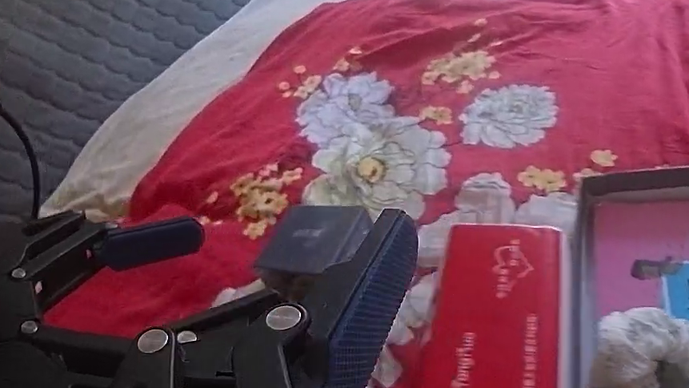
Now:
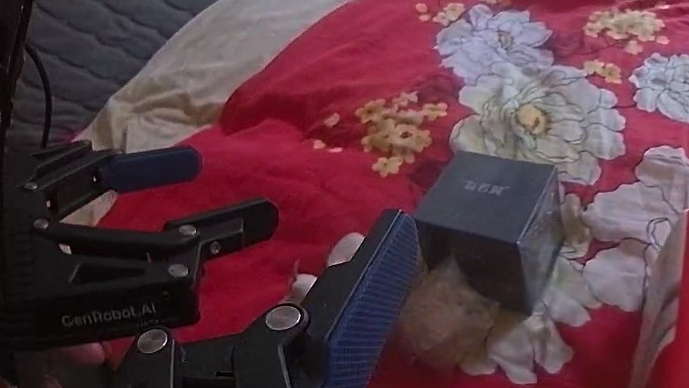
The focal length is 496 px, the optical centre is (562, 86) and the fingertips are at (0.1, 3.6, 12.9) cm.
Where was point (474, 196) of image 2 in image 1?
[298, 241]
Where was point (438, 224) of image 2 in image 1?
[273, 267]
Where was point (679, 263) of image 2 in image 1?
[442, 275]
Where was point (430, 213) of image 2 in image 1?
[268, 259]
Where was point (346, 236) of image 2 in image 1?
[222, 292]
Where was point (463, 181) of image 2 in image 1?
[293, 230]
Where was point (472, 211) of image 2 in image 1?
[295, 253]
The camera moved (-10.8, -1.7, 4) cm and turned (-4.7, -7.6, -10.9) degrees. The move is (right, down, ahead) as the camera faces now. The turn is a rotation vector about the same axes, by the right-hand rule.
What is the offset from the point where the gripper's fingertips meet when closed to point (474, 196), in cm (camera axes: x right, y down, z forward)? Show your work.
Same point in image 1: (298, 241)
Lens distortion: too large to triangulate
Depth ≈ 30.2 cm
Right of the camera ≈ -5.5 cm
Down from the camera ≈ 6.8 cm
Offset = (right, down, depth) - fingertips = (-5.5, 6.8, 30.2) - (0.1, 3.6, 12.9) = (-5.6, 3.2, 17.3) cm
Is that point where the fingertips would close? no
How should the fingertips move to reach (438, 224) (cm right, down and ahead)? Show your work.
Same point in image 1: (273, 267)
Lens distortion: too large to triangulate
Depth ≈ 28.3 cm
Right of the camera ≈ -7.4 cm
Down from the camera ≈ 8.2 cm
Offset = (right, down, depth) - fingertips = (-7.4, 8.2, 28.3) - (0.1, 3.6, 12.9) = (-7.5, 4.6, 15.4) cm
Is that point where the fingertips would close? no
